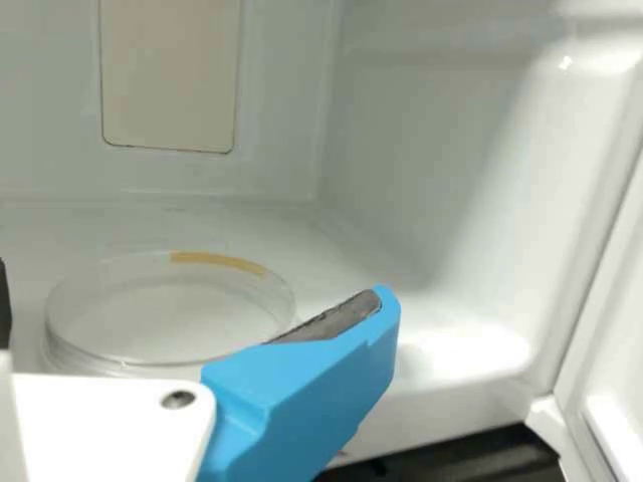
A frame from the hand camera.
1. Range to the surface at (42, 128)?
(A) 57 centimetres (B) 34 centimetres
(B) 34 centimetres
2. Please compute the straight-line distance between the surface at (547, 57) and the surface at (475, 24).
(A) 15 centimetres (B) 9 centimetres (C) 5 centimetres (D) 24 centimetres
(C) 5 centimetres
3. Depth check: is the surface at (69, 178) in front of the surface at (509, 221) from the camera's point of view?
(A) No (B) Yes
(A) No
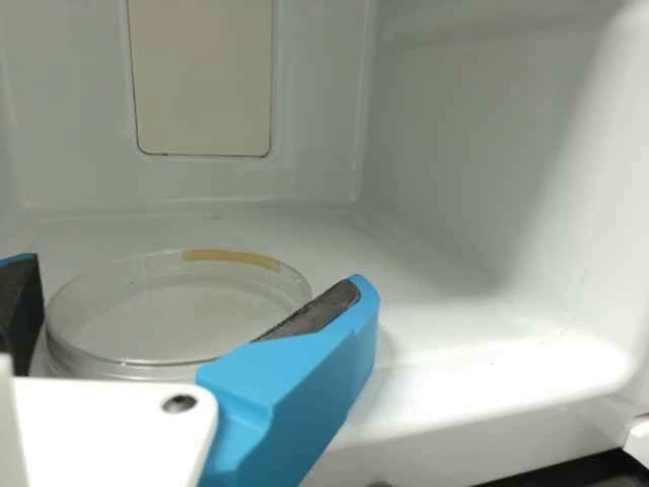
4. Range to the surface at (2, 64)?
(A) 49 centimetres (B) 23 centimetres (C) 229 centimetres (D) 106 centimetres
(B) 23 centimetres
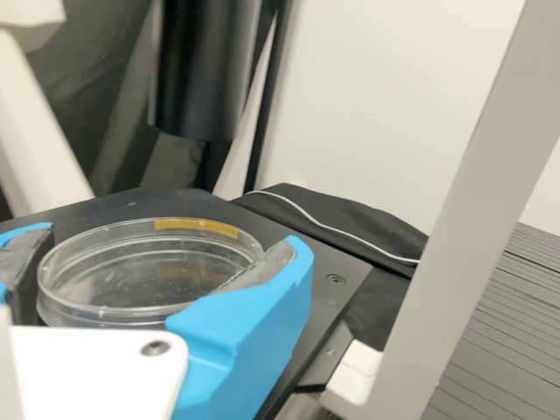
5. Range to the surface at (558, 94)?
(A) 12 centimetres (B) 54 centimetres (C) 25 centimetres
(A) 12 centimetres
